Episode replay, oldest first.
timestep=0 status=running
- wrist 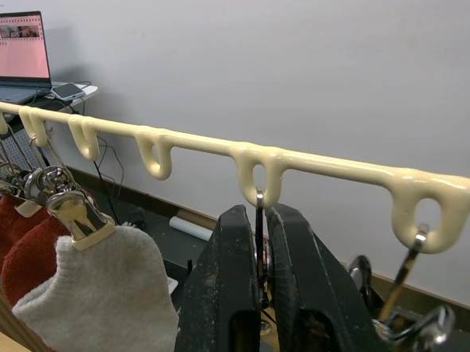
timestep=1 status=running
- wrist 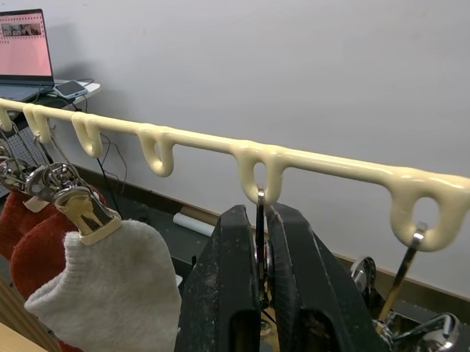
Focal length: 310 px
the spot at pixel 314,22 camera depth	68cm.
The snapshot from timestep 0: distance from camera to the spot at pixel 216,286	6cm.
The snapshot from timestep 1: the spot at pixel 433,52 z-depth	61cm.
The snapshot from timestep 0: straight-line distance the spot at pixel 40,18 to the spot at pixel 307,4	78cm.
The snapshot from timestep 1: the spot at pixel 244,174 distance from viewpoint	10cm.
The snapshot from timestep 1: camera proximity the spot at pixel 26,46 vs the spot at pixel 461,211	The spot at pixel 461,211.
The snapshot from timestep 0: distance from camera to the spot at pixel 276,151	9cm.
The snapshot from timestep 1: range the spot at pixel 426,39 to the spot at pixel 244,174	68cm.
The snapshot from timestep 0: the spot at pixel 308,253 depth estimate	7cm.
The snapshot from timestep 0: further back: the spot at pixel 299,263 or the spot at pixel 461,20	The spot at pixel 461,20.
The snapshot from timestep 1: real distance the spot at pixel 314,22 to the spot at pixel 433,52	25cm.
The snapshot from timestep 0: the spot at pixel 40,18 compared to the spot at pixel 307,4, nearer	The spot at pixel 307,4.
